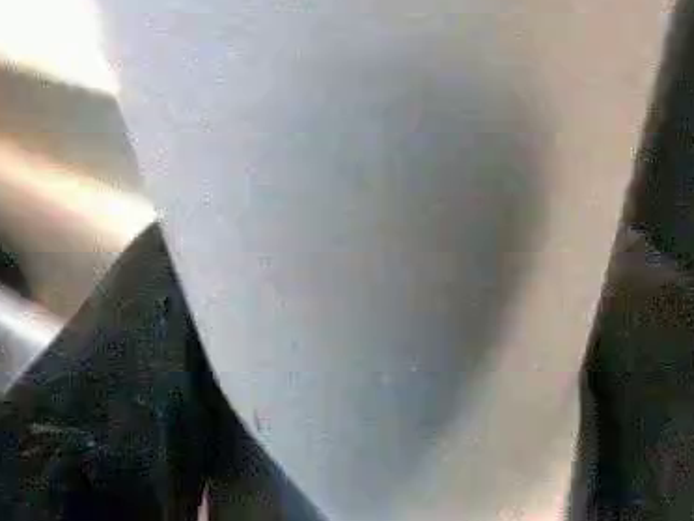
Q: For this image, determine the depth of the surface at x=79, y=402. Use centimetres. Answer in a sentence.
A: Looking through the camera, the surface at x=79, y=402 is about 6.9 centimetres away.
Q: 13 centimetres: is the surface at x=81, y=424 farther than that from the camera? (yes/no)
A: no
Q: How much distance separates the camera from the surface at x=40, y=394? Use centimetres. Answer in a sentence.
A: The distance from the camera to the surface at x=40, y=394 comes out to 6.9 centimetres.
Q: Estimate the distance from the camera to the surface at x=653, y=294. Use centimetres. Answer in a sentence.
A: The estimated depth of the surface at x=653, y=294 from the camera is 8.2 centimetres.
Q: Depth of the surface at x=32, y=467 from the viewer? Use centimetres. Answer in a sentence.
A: In camera coordinates, the surface at x=32, y=467 has a depth of 6.4 centimetres.
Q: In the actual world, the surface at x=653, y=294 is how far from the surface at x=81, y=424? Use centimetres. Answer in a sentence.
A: The estimated distance from the surface at x=81, y=424 to the surface at x=653, y=294 is 6.1 centimetres.
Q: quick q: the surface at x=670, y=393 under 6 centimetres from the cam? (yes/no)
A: no
